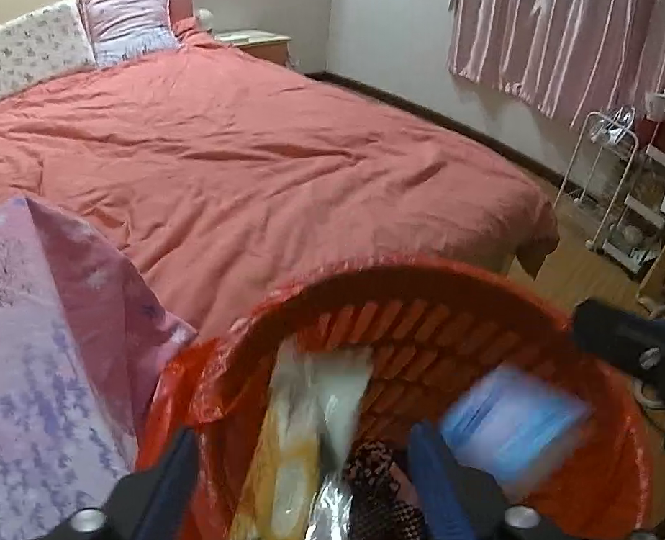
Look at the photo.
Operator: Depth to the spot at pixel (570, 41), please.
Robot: 165.2 centimetres, roughly.
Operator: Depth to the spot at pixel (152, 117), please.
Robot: 115.9 centimetres, roughly.
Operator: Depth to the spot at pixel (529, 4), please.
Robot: 176.0 centimetres, roughly.
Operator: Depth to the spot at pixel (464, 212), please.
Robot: 85.5 centimetres, roughly.
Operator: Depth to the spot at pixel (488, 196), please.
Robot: 92.1 centimetres, roughly.
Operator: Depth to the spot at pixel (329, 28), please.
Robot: 275.2 centimetres, roughly.
